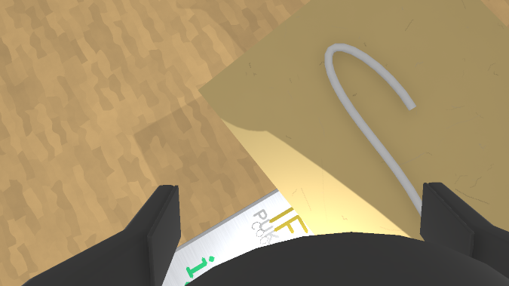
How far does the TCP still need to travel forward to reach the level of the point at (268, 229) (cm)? 14.4 centimeters ahead.
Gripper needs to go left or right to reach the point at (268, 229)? The point at (268, 229)? left.
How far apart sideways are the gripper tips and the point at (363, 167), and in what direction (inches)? Close to 2.2 inches to the right.
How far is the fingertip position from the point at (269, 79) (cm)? Close to 18.3 centimeters.
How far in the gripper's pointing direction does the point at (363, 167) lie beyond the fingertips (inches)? Something like 6.2 inches.
